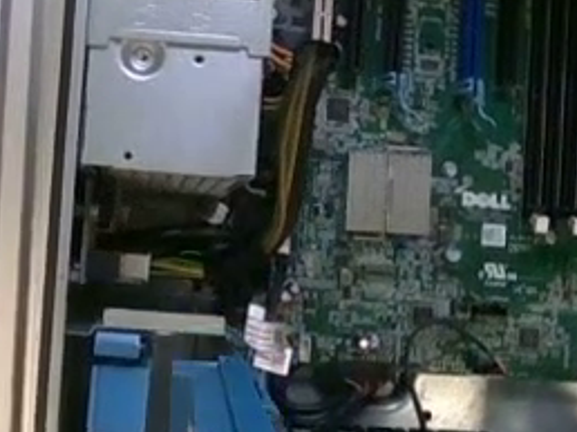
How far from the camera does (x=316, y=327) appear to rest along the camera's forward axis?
0.467 meters

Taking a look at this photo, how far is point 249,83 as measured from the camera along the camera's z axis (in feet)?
1.041

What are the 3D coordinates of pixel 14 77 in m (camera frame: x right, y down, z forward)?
(-0.149, -0.075, 0.465)

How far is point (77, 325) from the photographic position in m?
0.318

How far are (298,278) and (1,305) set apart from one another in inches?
6.30

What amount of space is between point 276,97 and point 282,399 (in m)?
0.158

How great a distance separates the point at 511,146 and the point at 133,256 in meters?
0.224

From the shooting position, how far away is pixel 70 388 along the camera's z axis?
0.328 m

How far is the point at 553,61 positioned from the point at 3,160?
0.301 metres

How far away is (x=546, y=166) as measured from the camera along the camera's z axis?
49.0 centimetres

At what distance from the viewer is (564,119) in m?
0.493

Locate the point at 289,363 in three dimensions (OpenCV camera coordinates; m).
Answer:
(0.000, 0.077, 0.461)

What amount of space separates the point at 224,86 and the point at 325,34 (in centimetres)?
15.7

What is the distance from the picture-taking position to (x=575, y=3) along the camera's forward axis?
1.626 feet

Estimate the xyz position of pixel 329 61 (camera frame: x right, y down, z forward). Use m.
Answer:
(0.017, -0.068, 0.397)

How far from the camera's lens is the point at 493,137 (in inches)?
19.16

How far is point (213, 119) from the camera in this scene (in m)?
0.315

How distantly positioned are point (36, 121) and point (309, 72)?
166 mm
